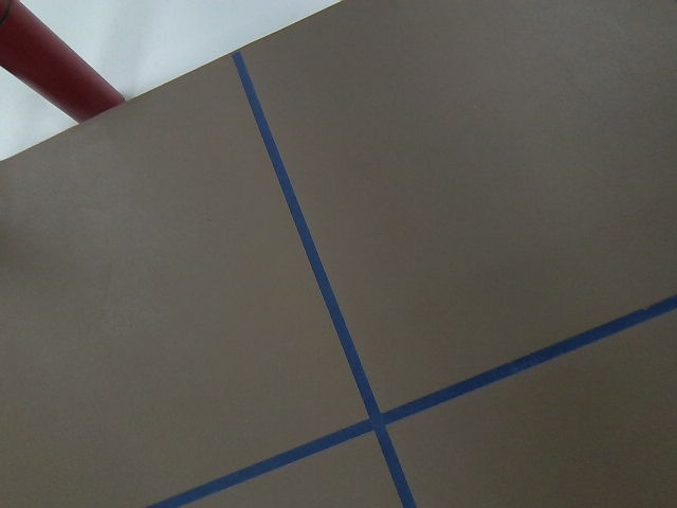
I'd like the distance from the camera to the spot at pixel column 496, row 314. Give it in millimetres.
about 419 mm

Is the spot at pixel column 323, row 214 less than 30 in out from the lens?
yes

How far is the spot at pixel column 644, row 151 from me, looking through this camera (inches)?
about 17.2 in

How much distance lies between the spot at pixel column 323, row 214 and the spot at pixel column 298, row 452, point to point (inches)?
about 8.3 in

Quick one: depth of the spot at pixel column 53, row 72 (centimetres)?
about 48.3 cm

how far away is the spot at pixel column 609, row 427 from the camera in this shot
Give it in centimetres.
about 38.6 cm

